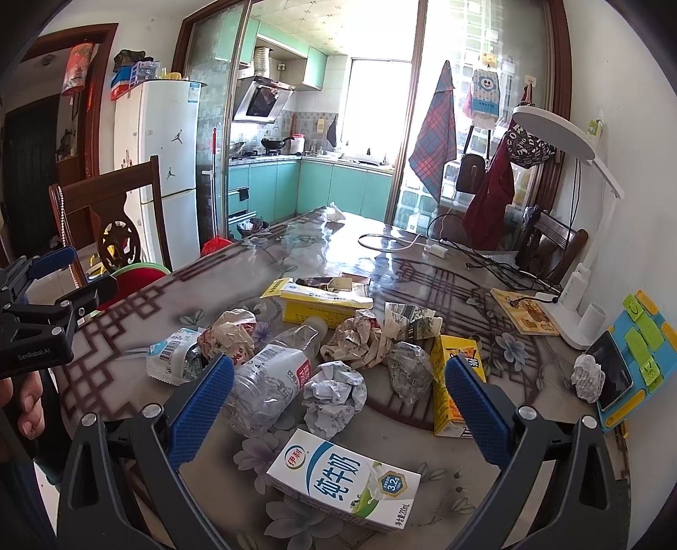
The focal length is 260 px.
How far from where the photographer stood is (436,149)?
1.001m

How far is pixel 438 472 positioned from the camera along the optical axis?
0.625ft

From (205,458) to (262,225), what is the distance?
6.731 feet

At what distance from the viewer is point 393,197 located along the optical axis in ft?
4.102

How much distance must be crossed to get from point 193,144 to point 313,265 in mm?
1680

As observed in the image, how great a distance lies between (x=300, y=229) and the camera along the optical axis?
0.679 meters

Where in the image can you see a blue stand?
(629, 361)

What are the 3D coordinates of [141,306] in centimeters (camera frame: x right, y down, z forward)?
(-31.9, 3.4, 32.9)

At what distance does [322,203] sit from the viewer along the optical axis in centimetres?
295.9

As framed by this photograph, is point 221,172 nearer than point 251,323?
No

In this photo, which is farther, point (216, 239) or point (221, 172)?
point (216, 239)

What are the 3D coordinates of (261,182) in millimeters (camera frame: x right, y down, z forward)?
(-770, -1024, 2364)

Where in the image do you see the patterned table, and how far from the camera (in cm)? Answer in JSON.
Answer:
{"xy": [423, 262], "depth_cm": 59.8}

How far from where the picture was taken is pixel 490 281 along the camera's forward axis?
1.884 feet

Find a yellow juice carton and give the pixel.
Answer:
(442, 395)

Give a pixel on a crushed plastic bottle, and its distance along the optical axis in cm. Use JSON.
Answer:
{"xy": [271, 380], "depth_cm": 20.3}

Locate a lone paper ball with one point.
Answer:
(588, 376)

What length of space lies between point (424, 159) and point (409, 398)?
1.095 metres

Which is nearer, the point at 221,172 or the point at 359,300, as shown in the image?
the point at 359,300

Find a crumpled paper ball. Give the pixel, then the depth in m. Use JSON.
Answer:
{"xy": [334, 398], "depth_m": 0.210}

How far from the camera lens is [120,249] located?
2.002 feet

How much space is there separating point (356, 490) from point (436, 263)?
55.5 centimetres

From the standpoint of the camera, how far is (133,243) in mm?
657
